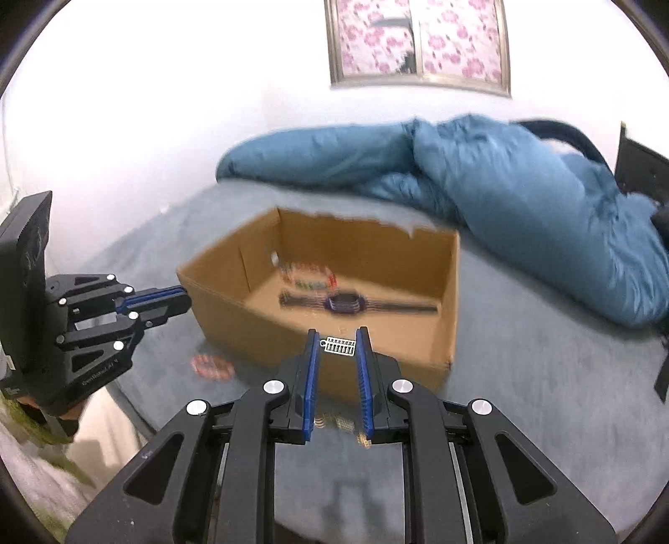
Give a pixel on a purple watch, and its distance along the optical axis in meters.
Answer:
(347, 302), 0.359 meters

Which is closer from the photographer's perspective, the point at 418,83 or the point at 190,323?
the point at 190,323

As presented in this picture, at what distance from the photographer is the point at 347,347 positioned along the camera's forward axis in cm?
12.0

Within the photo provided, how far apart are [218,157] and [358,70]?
1.321 metres

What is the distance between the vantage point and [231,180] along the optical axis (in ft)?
3.177

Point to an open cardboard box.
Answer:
[450,293]

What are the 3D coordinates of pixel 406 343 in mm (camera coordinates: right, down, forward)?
(82, 88, 314)

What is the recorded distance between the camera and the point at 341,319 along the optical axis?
35.2 centimetres

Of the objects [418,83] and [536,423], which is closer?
[536,423]

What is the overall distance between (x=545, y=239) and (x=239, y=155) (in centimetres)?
105.8

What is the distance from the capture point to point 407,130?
62.9 centimetres

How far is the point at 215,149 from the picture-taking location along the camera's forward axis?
1.628 m

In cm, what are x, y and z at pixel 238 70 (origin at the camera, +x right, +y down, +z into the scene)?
(-85.7, -168.4, 148.7)

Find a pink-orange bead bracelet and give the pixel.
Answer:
(211, 365)

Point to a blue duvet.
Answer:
(502, 188)

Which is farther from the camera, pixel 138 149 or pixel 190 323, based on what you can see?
pixel 138 149

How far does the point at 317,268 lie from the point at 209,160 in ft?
5.716

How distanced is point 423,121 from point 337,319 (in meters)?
0.604

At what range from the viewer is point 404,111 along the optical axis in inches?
61.60

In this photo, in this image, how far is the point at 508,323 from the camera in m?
0.327

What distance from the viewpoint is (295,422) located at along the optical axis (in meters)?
0.064
